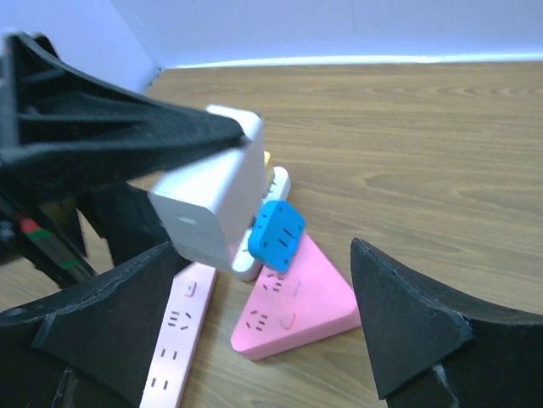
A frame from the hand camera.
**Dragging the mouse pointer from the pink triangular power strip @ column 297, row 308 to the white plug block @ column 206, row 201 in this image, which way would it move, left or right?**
left

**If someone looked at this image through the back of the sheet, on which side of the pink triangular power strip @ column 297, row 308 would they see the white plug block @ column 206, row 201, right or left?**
right

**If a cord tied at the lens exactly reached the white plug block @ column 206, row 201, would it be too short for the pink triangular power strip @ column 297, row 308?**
yes

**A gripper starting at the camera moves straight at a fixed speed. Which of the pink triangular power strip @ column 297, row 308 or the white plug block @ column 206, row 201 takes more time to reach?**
the pink triangular power strip

